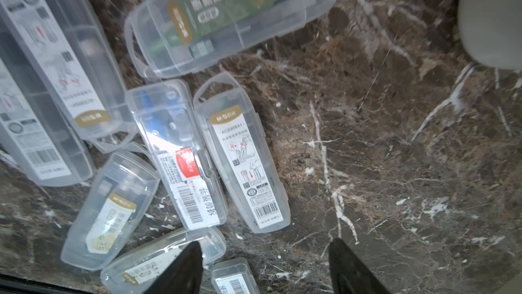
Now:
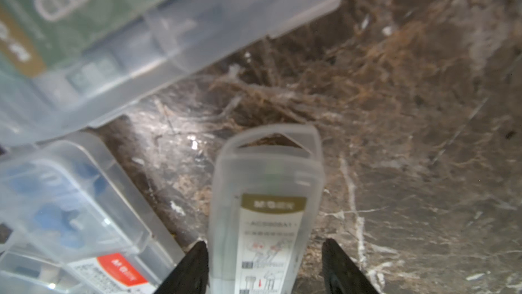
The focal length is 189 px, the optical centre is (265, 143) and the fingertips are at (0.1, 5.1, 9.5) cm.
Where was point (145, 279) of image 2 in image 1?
[198, 172]
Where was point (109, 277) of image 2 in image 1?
[177, 168]
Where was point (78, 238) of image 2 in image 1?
[170, 135]
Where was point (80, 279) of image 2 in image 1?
[160, 168]
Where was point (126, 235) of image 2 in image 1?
[195, 136]
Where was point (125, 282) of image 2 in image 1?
[186, 173]
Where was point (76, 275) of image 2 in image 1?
[158, 165]
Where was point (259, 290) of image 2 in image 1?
[254, 181]
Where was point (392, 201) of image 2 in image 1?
[340, 135]
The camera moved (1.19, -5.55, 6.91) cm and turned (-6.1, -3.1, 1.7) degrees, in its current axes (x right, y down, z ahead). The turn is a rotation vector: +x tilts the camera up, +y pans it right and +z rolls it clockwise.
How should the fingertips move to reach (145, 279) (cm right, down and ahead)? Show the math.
Same point in image 1: (198, 172)
Lens distortion: small
Corrected for the turn = (198, 172) rotated by (6.1, 3.1, -1.7) degrees = (211, 153)
Shift in y = 153 − 279 = -126 px
Pixels from centre = 153 − 143 = 10 px
Depth = (focal length × move down − pixels from centre × move ahead) / shift = (189 × (-5.55) − 10 × 6.91) / (-126) = (-1048.95 − 69.1) / (-126) = -1118.05 / (-126) = 8.9 cm
Right of the camera ≈ -5.7 cm
Down from the camera ≈ 6.0 cm
From the fingertips = (right, down, depth) − fingertips = (-5.7, 6.0, 8.9) − (0.1, 5.1, 9.5) = (-5.8, 0.9, -0.6) cm
Between the fingers? no
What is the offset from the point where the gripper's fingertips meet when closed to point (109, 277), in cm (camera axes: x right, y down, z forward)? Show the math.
Same point in image 1: (177, 168)
Lens distortion: small
Corrected for the turn = (177, 168) rotated by (6.1, 3.1, -1.7) degrees = (190, 150)
Shift in y = 150 − 277 = -127 px
Pixels from centre = 150 − 143 = 7 px
Depth = (focal length × move down − pixels from centre × move ahead) / shift = (189 × (-5.55) − 7 × 6.91) / (-127) = (-1048.95 − 48.37) / (-127) = -1097.32 / (-127) = 8.6 cm
Right of the camera ≈ -7.2 cm
Down from the camera ≈ 5.7 cm
From the fingertips = (right, down, depth) − fingertips = (-7.2, 5.7, 8.6) − (0.1, 5.1, 9.5) = (-7.3, 0.6, -0.9) cm
Between the fingers? no
